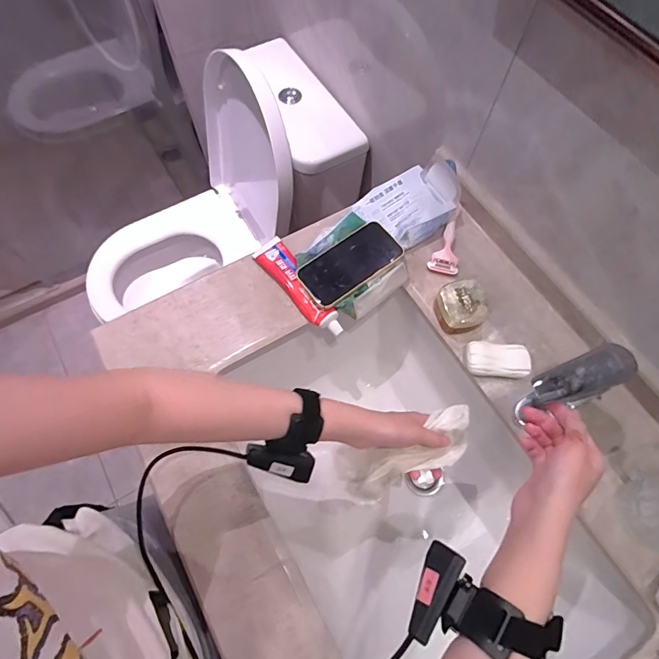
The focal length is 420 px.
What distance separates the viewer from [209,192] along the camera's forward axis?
1.26m

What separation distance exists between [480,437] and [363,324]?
27.5cm

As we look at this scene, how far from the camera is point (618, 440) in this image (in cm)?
52.5

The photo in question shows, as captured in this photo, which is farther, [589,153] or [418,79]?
[418,79]

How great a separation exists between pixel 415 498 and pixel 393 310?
299 mm

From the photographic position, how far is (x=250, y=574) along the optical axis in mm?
465

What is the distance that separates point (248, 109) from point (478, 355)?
86.6 cm

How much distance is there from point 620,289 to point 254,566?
1.791ft

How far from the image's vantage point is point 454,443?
509 mm

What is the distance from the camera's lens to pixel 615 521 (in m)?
0.50

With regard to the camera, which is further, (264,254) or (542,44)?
(264,254)

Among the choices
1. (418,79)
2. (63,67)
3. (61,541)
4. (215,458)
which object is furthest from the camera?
(63,67)

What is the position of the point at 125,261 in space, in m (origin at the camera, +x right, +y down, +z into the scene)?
(-0.605, -0.200, 1.247)

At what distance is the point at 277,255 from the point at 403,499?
41.8 centimetres

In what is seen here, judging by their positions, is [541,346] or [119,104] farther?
[119,104]

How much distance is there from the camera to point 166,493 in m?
0.50

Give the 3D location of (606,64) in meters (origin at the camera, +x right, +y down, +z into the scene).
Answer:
(0.280, -0.268, 0.427)

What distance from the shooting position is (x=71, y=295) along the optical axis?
1591 millimetres

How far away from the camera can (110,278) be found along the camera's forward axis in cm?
125.3

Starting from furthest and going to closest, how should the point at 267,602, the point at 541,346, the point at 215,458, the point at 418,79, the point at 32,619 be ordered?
the point at 418,79, the point at 541,346, the point at 215,458, the point at 267,602, the point at 32,619

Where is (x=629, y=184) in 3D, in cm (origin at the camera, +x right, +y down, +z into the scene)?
(32.4, -15.7, 45.5)

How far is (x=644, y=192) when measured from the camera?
0.45 meters

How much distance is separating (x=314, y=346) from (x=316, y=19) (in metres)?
0.79
